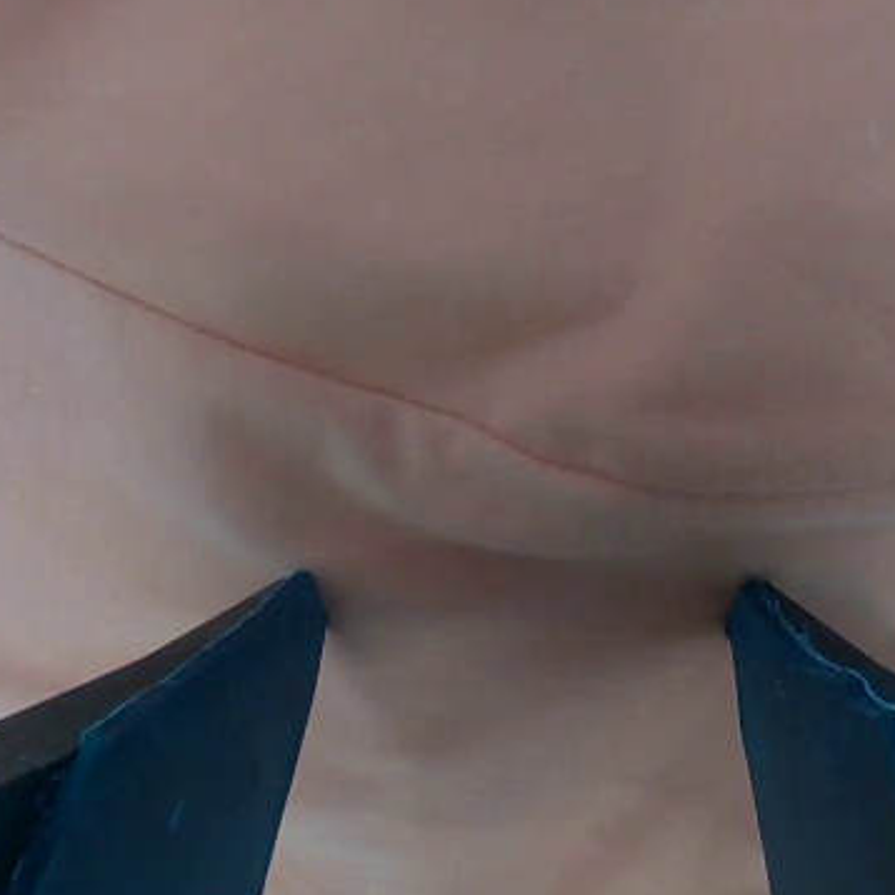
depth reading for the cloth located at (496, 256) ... 0.126 meters.
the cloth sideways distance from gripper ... Left by 0.003 meters.
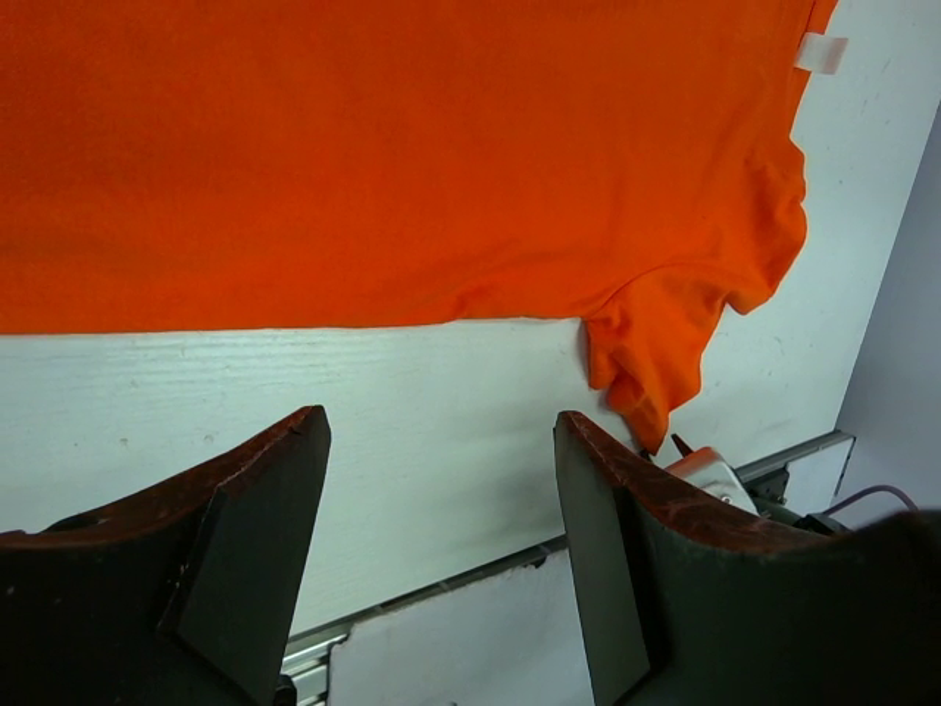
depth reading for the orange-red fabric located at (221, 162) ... 0.231 meters.
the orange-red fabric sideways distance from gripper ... Left by 0.092 meters.
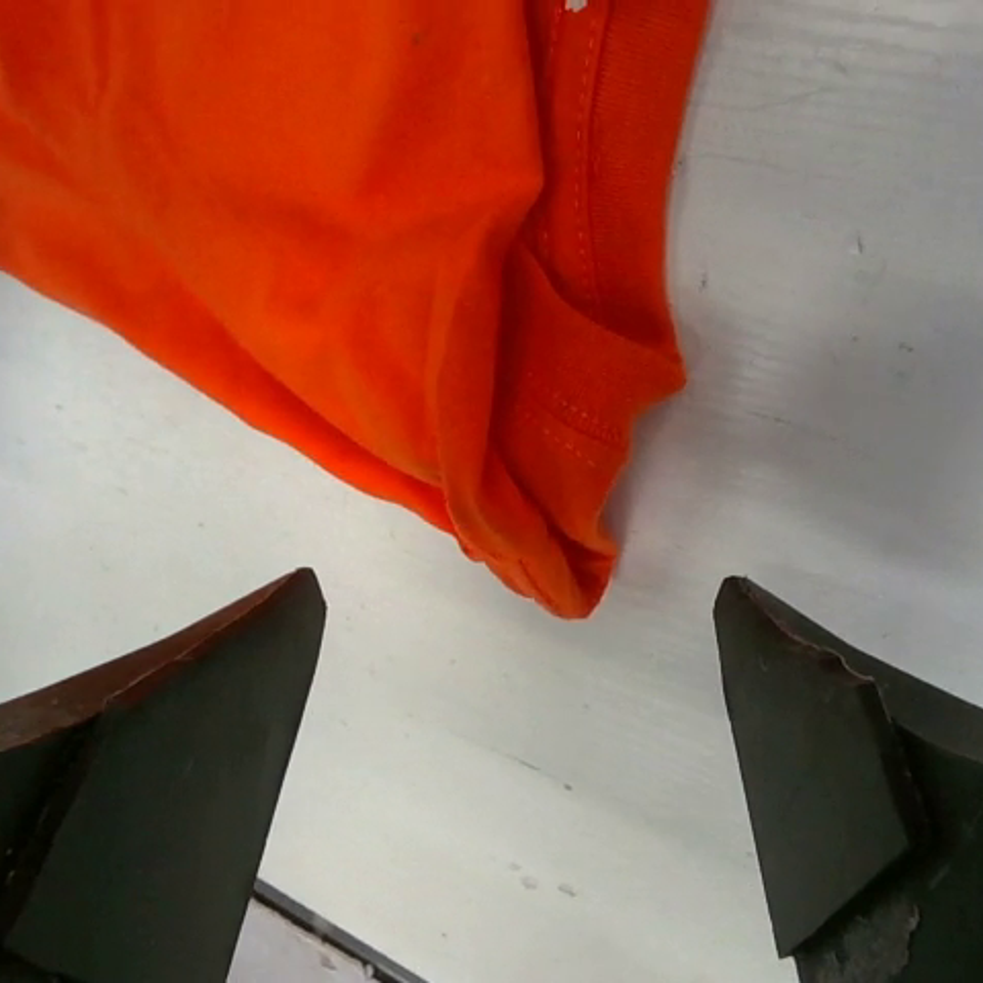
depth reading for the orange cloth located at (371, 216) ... 0.183 meters.
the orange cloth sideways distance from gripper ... Left by 0.036 meters.
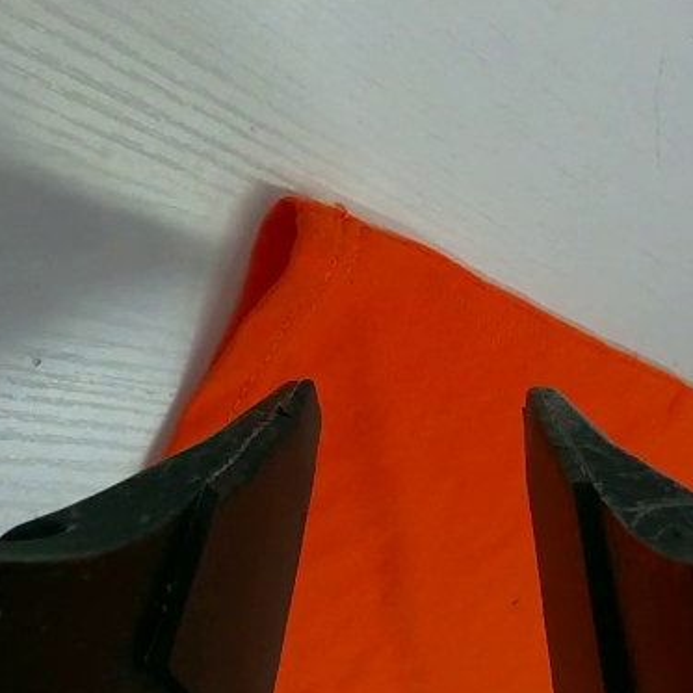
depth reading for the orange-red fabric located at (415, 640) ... 0.274 meters.
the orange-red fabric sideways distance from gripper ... Left by 0.006 meters.
